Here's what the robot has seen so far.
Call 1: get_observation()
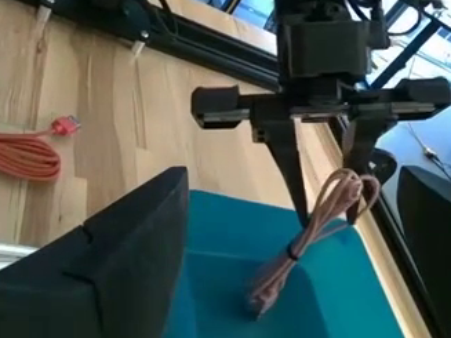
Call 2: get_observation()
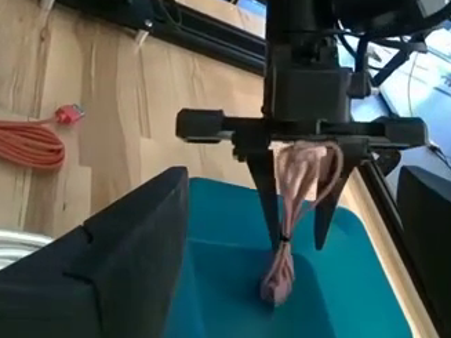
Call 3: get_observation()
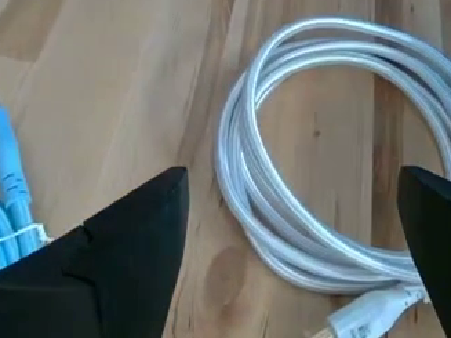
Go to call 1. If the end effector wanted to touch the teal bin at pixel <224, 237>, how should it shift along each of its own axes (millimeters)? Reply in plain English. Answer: 39 mm left, 173 mm down and 210 mm forward, relative to the hand.
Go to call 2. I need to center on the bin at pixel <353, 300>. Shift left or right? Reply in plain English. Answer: Should be right.
